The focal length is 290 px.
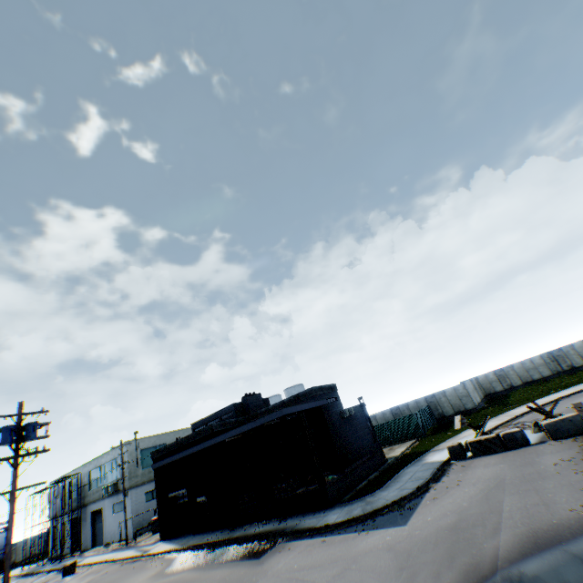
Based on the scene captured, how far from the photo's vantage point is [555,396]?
86.5 ft

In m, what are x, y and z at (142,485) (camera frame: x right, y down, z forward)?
(-17.83, 23.29, 34.91)

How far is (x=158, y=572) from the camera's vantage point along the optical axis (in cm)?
1727

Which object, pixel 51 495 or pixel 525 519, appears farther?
pixel 51 495

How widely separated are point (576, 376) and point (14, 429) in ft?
154

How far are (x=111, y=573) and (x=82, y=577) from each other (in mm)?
4959

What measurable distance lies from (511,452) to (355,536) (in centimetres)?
1022

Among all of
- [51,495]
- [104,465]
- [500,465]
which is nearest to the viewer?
[500,465]

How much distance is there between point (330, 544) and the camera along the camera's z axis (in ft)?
41.1

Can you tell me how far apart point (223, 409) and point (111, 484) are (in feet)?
65.5

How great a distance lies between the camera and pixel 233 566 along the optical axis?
46.0 ft

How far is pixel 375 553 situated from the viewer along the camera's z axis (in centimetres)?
1036

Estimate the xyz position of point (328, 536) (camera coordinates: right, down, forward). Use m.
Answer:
(1.70, 11.29, 13.41)

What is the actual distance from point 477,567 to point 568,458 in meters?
8.47

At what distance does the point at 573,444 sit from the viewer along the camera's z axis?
13.9m

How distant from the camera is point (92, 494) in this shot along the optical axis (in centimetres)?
3869

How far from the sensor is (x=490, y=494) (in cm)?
1179

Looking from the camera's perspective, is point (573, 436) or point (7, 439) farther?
point (573, 436)

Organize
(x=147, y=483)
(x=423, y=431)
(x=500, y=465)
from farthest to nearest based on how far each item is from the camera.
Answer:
(x=147, y=483)
(x=423, y=431)
(x=500, y=465)

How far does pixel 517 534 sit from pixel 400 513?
5.70m

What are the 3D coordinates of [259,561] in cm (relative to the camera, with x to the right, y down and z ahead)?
(-149, 1246, 1345)

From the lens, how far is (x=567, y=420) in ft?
50.8

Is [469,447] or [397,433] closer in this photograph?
[469,447]
